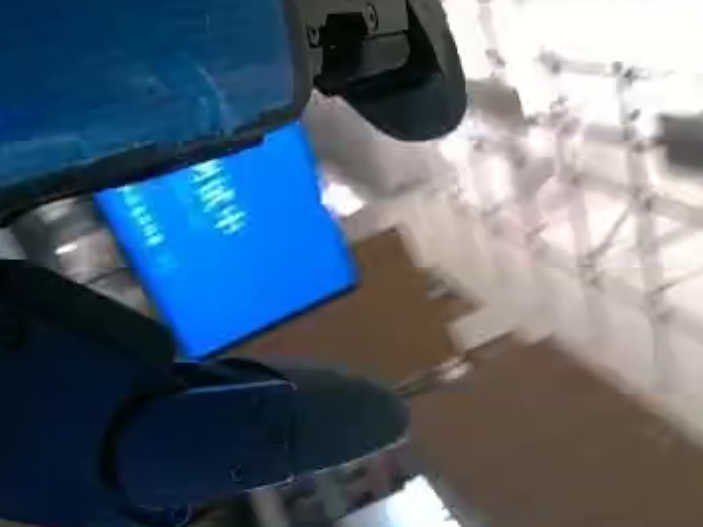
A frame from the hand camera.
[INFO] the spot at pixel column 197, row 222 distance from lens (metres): 1.47
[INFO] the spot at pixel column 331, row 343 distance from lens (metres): 4.13
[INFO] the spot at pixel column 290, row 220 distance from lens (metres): 1.51
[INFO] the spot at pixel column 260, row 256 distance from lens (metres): 1.51
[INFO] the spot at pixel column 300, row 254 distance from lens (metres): 1.53
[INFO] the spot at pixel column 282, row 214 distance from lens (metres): 1.51
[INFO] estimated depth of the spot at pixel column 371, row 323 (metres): 4.22
